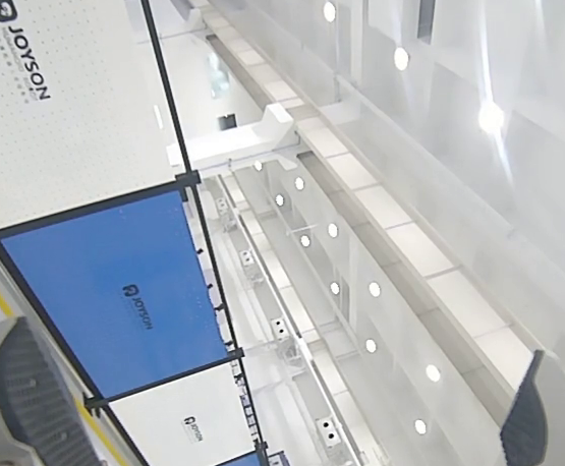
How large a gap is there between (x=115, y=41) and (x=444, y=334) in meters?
7.400

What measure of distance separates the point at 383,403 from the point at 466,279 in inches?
107.40

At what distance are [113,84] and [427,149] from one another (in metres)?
7.430

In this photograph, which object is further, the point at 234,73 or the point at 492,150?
the point at 234,73

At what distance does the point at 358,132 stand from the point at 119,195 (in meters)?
8.595

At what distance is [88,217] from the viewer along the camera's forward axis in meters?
2.596

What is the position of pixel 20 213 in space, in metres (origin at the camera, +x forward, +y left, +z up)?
(2.475, 1.305, 0.102)

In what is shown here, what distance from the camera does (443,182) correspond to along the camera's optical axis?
8532 millimetres

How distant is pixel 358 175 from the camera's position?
1033.5 cm

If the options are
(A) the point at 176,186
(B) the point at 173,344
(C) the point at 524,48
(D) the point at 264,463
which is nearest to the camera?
(A) the point at 176,186

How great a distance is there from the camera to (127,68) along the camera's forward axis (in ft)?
7.519

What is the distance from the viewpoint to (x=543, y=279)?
22.469ft

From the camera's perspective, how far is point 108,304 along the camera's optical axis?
2.913 metres

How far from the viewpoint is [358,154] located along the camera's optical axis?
35.462ft

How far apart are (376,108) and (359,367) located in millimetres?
5009

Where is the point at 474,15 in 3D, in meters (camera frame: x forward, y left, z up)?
(7.479, -2.725, 3.059)

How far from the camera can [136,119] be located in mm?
2415

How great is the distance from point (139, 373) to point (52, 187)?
1441mm

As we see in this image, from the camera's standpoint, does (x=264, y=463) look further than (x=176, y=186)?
Yes

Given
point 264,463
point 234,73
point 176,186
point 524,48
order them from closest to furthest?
point 176,186, point 264,463, point 524,48, point 234,73

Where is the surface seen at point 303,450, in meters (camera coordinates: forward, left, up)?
(7.532, -0.362, -3.547)

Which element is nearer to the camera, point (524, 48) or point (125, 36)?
point (125, 36)

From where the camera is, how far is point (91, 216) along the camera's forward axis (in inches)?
102.37
